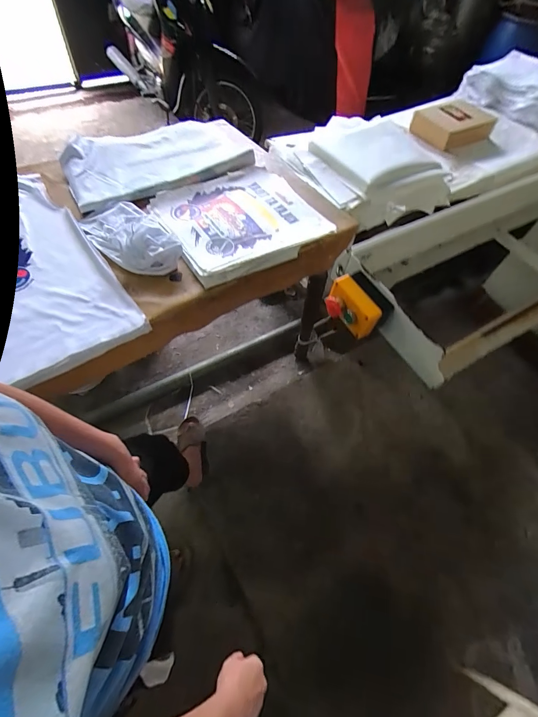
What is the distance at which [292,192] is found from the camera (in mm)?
1033

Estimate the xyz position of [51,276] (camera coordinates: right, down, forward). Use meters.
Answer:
(-0.518, -0.196, 0.821)

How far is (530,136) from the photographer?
1447mm

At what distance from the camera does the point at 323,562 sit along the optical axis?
45.59 inches

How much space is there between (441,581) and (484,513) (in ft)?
1.009

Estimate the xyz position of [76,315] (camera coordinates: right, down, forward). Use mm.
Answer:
(-432, -97, 773)

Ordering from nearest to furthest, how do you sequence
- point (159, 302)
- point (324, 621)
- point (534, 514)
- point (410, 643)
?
point (159, 302) → point (410, 643) → point (324, 621) → point (534, 514)

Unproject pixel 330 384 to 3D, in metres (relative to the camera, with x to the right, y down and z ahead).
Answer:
(0.258, 0.109, 1.448)

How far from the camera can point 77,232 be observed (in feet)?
2.981

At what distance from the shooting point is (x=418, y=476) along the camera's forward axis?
1.330 m

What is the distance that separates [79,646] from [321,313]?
1.520 m

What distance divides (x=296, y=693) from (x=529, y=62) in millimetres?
2675

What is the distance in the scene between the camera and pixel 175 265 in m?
0.846

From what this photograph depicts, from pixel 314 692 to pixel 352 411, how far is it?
895 millimetres

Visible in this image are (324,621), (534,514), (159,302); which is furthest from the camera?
(534,514)

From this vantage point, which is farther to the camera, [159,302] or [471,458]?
[471,458]

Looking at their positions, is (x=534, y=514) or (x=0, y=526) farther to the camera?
(x=534, y=514)

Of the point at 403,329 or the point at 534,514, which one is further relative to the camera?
the point at 534,514

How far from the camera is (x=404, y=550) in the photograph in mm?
1175

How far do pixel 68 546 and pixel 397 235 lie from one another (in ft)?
2.530

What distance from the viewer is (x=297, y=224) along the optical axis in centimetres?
95.4

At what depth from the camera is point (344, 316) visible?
27.15 inches

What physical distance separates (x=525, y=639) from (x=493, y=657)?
125 millimetres
